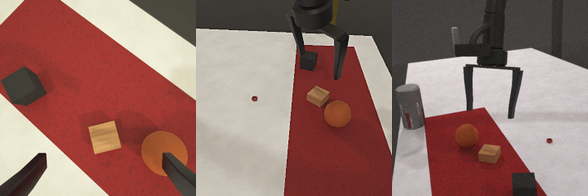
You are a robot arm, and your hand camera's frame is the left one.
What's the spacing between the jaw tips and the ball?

8.7 centimetres

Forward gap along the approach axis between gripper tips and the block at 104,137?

8.3 centimetres

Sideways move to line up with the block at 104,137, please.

right by 0.2 centimetres

